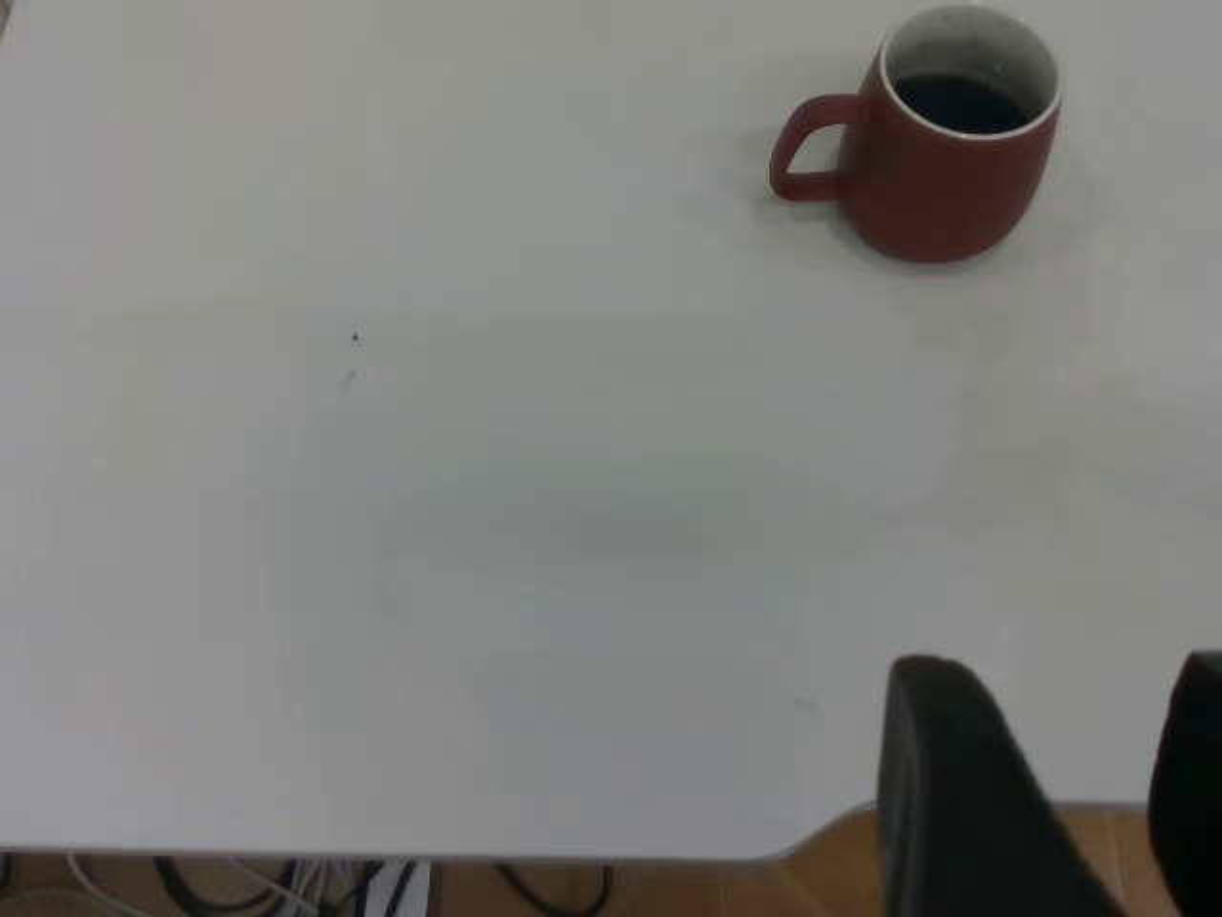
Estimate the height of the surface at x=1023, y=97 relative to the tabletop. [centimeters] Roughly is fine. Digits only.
6
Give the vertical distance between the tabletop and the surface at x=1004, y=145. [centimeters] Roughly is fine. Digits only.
8
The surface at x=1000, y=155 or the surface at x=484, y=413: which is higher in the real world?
surface at x=1000, y=155
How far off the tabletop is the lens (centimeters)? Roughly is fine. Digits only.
47
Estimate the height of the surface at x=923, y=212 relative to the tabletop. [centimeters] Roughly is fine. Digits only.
4
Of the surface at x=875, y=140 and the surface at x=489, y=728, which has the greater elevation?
surface at x=875, y=140
